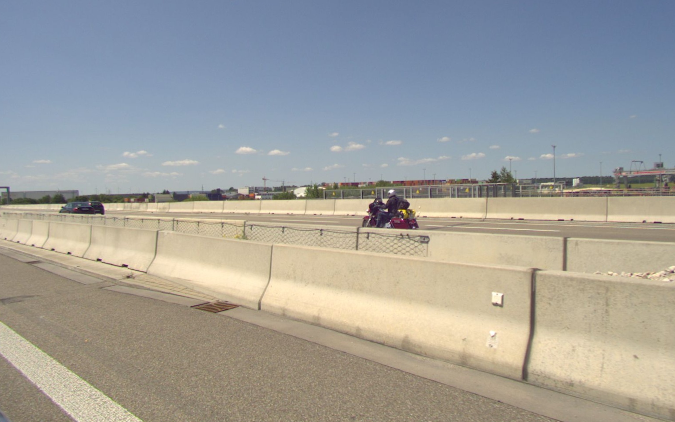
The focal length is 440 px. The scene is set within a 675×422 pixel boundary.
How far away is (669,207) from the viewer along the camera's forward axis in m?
19.3

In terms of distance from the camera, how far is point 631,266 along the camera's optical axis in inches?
202

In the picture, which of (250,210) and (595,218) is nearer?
(595,218)

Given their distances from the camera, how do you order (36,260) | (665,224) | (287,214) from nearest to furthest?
(36,260) → (665,224) → (287,214)

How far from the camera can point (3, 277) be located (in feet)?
30.1

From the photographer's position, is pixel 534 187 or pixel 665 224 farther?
pixel 534 187

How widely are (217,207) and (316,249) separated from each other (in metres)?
37.6

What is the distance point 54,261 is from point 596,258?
1148 cm

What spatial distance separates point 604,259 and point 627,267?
9.6 inches

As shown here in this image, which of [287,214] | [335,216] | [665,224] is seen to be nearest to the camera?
[665,224]

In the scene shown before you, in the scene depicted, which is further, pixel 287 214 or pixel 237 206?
pixel 237 206

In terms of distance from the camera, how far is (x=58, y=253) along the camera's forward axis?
39.2 feet

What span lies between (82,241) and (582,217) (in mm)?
21263

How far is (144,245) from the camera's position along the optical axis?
874cm

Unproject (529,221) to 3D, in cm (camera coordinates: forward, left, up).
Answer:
(2322, -1018, -54)

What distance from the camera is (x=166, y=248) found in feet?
26.5

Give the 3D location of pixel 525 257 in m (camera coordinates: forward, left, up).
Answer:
(5.98, -2.56, -0.61)

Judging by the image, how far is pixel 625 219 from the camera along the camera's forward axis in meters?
20.4

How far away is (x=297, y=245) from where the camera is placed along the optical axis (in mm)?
9091

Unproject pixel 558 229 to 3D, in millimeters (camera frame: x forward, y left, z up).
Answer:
(19405, -9755, -775)

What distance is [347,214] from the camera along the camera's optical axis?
32347 mm

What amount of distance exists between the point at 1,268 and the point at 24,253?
8.82ft

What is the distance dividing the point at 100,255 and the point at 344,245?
5.82 m
